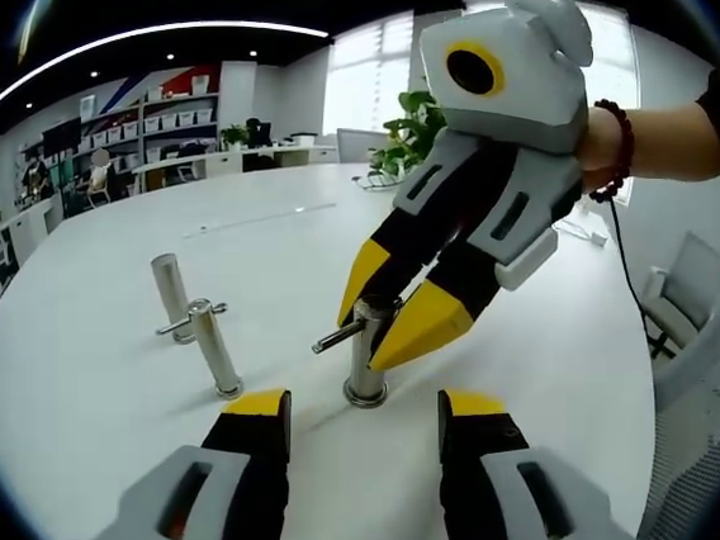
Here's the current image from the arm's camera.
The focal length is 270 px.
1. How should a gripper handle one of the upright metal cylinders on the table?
Grip it firmly around its smooth sides and lift it straight up so that it doesn't slip or knock over its neighbours.
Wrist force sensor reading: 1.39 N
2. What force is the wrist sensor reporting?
The wrist force sensor is reporting 1.39 N.
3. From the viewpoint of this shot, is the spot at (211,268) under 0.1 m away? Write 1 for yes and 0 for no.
0
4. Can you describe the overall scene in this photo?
A hand-held gripper with yellow tips is reaching over a white table in a bright office-like room, where several shiny metal cylinders stand upright. Behind the table are windows, a green plant, desks and shelves.
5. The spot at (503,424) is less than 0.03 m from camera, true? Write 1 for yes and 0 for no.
0
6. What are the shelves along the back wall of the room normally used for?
They are normally used for storing and organising things.
